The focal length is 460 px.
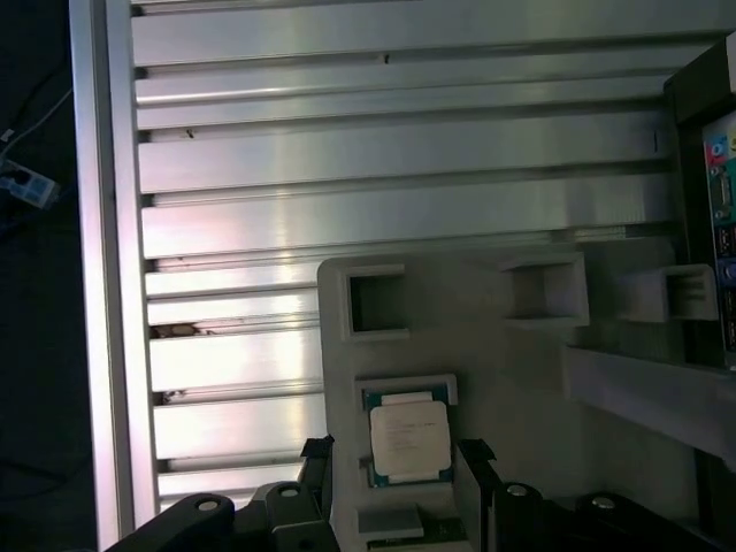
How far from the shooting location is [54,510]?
106.0 centimetres

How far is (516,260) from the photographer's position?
245 millimetres

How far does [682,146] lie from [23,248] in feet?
4.26

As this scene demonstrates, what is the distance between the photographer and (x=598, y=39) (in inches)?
11.21

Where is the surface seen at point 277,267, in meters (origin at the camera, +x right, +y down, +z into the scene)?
(-0.054, -0.009, 0.274)

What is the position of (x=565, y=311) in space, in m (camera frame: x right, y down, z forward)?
(0.107, 0.016, 0.246)

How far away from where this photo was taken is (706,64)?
0.789 ft

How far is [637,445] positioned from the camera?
0.27 m

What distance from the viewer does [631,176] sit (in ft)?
0.92

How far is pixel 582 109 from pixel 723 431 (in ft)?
0.69

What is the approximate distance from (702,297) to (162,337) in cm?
30.3

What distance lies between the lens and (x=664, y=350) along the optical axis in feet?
0.89

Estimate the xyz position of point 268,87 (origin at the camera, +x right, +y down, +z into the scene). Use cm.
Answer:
(-6.1, -11.9, 27.9)

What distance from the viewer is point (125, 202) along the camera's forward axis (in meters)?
0.27

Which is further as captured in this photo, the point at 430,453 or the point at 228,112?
the point at 228,112

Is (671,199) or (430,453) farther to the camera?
(671,199)

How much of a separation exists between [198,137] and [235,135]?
0.02 meters

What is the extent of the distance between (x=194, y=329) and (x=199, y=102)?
0.14 meters

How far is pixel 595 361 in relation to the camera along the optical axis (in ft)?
0.77

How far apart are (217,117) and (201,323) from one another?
12.6cm

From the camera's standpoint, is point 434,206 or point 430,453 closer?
point 430,453
